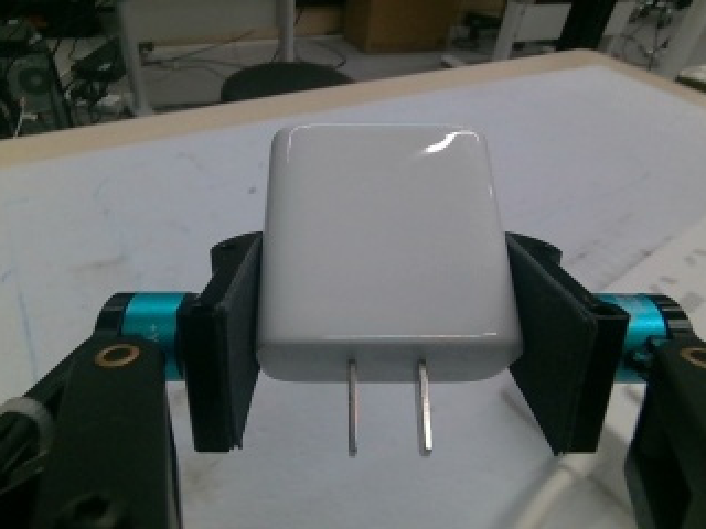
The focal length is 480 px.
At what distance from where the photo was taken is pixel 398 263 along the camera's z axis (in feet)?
0.309

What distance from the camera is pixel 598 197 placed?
1.213ft

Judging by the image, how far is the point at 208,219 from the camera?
29.7cm

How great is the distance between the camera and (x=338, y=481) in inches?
7.36

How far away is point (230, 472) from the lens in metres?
0.184

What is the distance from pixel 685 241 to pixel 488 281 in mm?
254

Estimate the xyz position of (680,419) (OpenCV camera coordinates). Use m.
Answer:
(0.042, 0.020, 0.062)

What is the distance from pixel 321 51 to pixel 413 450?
2.477m

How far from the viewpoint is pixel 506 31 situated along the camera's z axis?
2121mm

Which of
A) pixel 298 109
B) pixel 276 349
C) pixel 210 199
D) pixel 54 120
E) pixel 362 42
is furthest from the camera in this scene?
pixel 362 42

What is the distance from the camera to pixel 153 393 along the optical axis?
6.0cm

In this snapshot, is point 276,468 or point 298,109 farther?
point 298,109

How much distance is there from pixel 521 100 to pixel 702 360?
48.2 centimetres

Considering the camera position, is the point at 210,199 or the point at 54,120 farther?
the point at 54,120

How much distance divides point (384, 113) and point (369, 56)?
2.176 metres

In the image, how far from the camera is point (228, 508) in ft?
0.572

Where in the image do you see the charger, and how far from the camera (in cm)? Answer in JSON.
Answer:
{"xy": [382, 250], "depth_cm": 9.6}

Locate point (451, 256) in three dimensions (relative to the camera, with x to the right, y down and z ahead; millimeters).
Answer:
(19, -2, 95)
